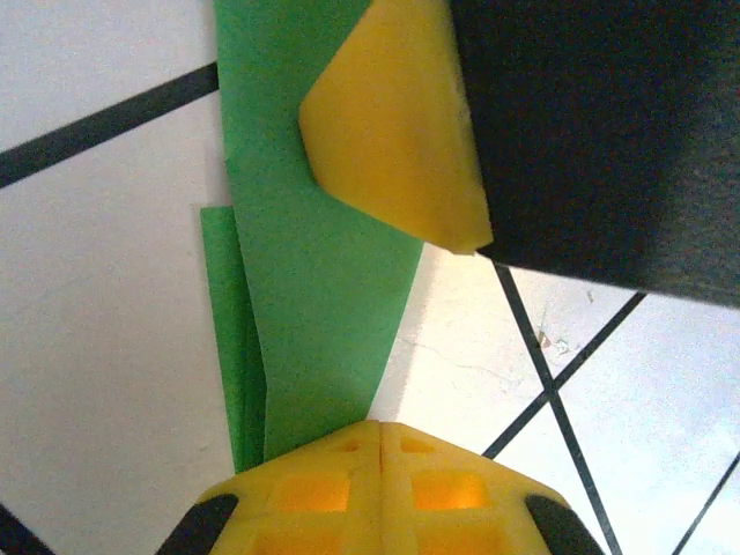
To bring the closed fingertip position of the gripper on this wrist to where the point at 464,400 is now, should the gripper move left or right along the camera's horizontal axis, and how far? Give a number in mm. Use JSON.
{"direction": "right", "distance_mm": 21}

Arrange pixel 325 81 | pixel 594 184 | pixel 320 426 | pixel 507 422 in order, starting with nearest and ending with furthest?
pixel 594 184 < pixel 325 81 < pixel 320 426 < pixel 507 422

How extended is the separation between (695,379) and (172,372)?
172 millimetres

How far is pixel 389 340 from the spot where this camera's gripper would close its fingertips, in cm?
2.2

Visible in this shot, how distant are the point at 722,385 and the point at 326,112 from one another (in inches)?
7.26

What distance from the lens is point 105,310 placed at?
69 millimetres

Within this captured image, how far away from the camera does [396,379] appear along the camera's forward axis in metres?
0.096

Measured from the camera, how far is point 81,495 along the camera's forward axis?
0.070 metres

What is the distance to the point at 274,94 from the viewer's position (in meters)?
0.077

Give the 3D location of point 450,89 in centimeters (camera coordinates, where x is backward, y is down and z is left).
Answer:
(-4.9, -2.1, -0.9)

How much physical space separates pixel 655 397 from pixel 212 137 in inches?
6.04

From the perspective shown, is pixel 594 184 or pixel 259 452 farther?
pixel 259 452

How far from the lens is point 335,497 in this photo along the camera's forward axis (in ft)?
0.236

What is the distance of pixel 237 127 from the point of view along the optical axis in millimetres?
75

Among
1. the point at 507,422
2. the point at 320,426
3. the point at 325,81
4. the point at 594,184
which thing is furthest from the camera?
the point at 507,422

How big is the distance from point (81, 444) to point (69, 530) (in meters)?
0.013

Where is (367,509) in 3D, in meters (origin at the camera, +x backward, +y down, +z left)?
(-0.061, 0.031, 0.000)

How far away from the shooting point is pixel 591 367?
0.424 ft

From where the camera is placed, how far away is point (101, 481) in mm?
71

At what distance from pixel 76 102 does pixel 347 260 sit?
0.049 meters

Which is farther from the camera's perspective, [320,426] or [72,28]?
[320,426]

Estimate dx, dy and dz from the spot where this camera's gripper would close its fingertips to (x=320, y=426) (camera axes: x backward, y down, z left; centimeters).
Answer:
(0.6, -0.6, 1.0)

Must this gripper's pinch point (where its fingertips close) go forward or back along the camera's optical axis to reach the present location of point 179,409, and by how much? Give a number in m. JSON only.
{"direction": "back", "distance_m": 0.018}

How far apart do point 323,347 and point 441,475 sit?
0.102 feet

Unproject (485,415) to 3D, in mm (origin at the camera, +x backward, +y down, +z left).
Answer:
(-110, 33, -28)

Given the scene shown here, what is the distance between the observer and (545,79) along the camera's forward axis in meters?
0.043

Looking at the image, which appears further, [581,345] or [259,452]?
[581,345]
